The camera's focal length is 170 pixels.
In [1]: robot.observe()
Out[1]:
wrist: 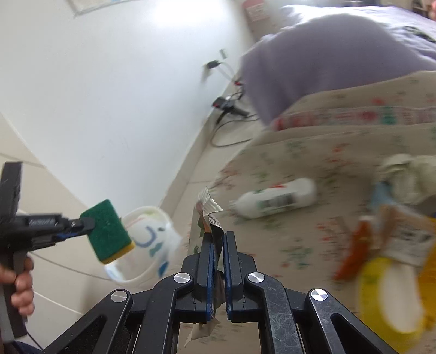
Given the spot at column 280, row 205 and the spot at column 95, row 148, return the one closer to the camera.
spot at column 280, row 205

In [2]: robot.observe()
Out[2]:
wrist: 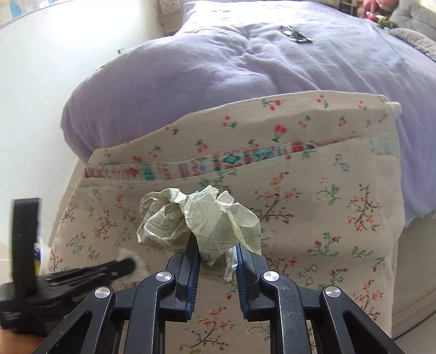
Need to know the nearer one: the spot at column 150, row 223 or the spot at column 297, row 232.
spot at column 150, row 223

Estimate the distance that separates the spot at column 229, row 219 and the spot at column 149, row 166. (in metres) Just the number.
0.114

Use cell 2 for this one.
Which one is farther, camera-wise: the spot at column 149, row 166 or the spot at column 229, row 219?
spot at column 149, row 166

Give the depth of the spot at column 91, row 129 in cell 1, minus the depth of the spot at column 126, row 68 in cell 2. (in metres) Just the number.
0.355

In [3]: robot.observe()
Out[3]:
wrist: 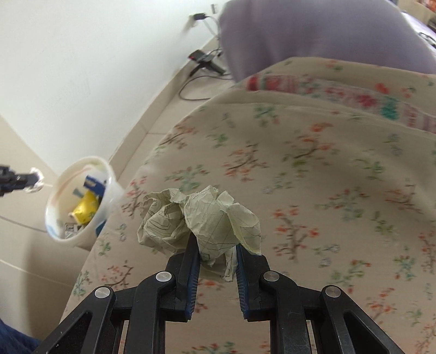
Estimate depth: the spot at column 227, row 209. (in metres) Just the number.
0.091

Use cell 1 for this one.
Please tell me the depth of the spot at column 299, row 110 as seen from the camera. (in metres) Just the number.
0.176

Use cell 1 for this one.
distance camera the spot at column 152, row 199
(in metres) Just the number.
0.737

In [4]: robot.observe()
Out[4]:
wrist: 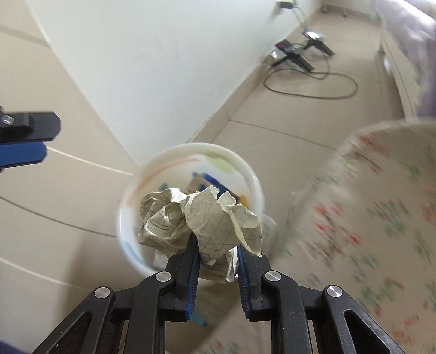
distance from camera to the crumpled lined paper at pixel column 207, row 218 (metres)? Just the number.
0.092

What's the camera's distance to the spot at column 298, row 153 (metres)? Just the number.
0.599

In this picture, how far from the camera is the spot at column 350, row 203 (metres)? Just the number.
0.160

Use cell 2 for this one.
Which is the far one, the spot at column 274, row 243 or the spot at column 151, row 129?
spot at column 274, row 243

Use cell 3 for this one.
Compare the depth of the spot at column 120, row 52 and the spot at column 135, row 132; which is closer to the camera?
spot at column 120, row 52

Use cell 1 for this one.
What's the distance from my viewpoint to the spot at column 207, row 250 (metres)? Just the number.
0.093

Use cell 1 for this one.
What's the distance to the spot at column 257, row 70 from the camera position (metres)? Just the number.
0.188

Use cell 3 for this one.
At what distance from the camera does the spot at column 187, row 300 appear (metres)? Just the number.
0.062

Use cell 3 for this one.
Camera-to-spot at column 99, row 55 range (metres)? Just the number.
0.416

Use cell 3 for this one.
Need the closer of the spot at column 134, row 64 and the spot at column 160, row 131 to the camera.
spot at column 134, row 64

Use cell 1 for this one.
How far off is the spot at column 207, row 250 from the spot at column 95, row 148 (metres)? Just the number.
0.616

